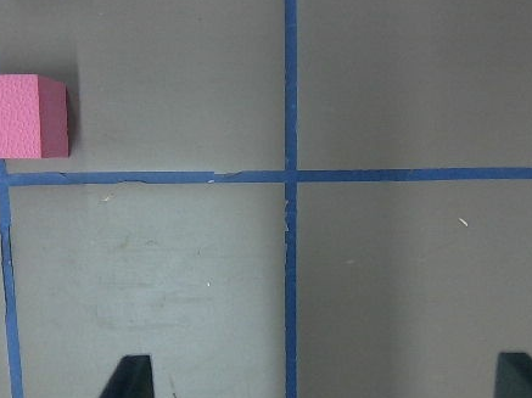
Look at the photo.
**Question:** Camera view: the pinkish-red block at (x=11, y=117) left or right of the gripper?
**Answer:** Going by the photo, left.

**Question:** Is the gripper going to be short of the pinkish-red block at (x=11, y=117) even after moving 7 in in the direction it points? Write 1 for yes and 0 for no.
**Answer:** 1

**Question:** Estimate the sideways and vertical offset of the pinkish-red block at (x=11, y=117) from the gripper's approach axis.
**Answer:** Move the gripper 8.3 in to the left and 2.5 in up.

